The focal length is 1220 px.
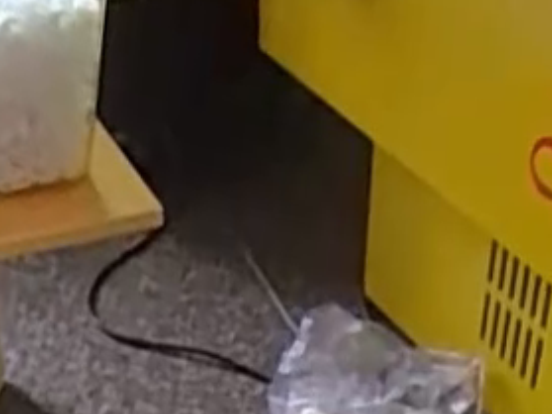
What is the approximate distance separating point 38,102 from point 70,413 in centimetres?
70.7

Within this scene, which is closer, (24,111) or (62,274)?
(24,111)

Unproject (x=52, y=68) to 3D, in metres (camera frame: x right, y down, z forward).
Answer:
(-0.122, -0.076, 0.695)

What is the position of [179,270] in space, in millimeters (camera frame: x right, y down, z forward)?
(-124, 82, 1581)

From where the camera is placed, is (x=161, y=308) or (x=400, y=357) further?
(x=161, y=308)

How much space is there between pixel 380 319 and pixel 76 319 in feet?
1.22

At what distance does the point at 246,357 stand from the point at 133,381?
12.9 centimetres

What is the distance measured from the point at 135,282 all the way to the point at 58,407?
0.843 ft

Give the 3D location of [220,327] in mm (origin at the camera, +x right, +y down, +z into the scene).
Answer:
(-66, 145, 1470)

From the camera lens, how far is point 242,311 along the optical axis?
4.913 feet

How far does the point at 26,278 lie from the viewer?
1543 mm

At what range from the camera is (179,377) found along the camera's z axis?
1.39 meters

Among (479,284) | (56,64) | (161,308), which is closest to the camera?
(56,64)

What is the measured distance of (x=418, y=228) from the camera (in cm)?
124.1

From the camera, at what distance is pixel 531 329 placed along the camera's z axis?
1171mm

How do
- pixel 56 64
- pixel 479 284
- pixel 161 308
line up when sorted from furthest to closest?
pixel 161 308, pixel 479 284, pixel 56 64

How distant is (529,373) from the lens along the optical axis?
3.981ft

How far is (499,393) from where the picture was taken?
49.12 inches

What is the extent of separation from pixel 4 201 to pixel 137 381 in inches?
26.62

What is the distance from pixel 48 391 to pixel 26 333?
0.13 m

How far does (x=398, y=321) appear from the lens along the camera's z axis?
1.36 meters

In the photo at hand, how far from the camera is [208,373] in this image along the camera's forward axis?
1383 millimetres
